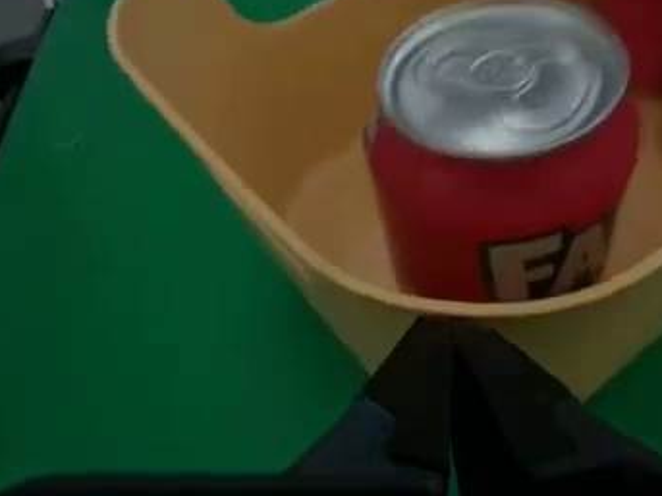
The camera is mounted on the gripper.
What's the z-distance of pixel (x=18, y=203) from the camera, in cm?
Roughly 33.4 cm from the viewpoint.
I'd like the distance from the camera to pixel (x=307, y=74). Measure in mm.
261 mm or so.
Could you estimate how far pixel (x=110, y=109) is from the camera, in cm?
The camera is 36.2 cm from pixel (x=110, y=109).
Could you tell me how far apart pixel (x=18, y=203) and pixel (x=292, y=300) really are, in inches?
Estimated: 6.6 in.
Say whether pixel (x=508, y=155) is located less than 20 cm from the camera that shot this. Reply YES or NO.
YES
